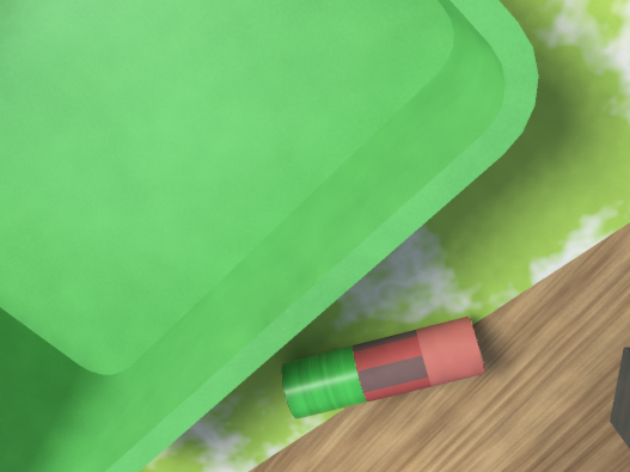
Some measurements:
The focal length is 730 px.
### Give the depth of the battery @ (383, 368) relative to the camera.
9.9 in

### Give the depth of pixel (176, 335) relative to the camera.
9.9 in

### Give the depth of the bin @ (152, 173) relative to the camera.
9.4 in

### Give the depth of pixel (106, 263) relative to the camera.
10.0 in

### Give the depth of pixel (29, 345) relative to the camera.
10.2 in

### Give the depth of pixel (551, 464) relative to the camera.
11.6 in

